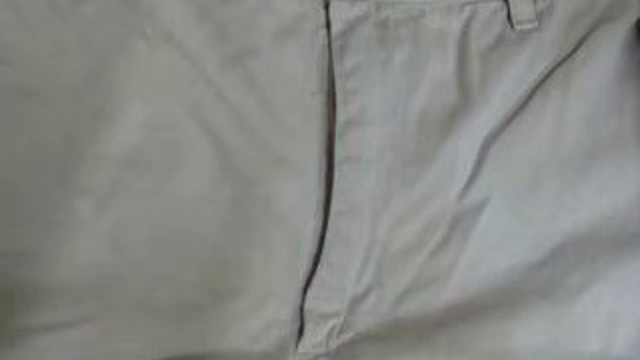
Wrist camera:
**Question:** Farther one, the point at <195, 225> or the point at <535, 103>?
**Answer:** The point at <535, 103>.

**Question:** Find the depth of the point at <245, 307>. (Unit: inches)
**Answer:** 10.9 inches.

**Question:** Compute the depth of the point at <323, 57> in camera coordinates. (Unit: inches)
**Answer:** 11.3 inches.

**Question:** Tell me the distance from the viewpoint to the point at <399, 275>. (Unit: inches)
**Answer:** 11.9 inches.

